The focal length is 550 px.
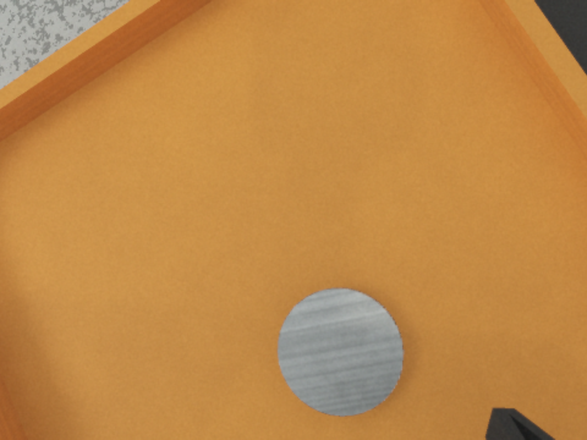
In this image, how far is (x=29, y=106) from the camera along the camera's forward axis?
12.6 centimetres

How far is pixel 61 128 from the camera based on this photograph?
0.13m

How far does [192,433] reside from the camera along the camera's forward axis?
117 millimetres

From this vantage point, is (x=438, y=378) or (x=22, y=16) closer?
(x=438, y=378)

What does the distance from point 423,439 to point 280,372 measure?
3.1 cm

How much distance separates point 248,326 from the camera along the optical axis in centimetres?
11.6

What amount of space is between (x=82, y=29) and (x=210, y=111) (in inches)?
1.67

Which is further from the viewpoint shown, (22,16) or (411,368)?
(22,16)

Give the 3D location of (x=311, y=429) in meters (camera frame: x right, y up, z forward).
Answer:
(0.004, -0.043, 0.112)

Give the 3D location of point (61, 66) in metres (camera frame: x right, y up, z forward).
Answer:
(-0.051, 0.034, 0.118)

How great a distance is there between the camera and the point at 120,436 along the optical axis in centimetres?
12.0

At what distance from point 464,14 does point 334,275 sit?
60 mm

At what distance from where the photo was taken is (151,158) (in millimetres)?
124

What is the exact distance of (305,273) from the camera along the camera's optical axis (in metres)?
0.12

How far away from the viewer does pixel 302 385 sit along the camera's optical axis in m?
0.11

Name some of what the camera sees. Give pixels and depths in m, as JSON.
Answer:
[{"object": "tray", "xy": [276, 190], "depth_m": 0.118}, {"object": "coin", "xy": [340, 352], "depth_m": 0.110}]

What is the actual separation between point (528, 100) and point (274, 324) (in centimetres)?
6.8
